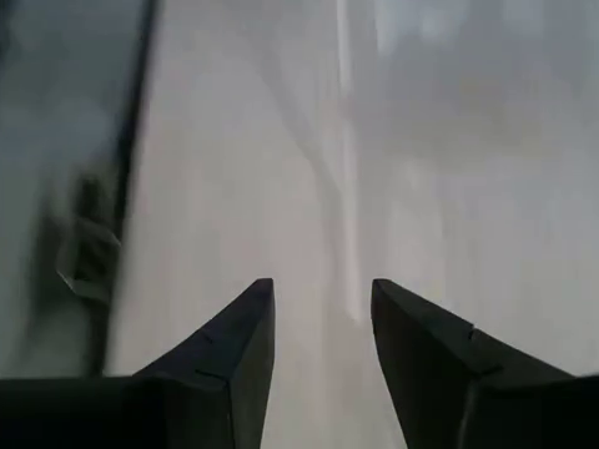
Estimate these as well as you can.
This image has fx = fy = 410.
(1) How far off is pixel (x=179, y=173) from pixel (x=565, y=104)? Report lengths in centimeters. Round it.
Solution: 28
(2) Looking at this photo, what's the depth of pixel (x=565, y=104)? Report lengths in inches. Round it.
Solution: 10
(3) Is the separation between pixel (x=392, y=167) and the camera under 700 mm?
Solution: Yes.
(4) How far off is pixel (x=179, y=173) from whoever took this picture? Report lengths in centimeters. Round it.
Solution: 33
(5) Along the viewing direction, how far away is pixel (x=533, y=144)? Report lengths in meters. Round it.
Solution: 0.26
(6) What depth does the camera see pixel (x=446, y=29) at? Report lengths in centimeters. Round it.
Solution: 30
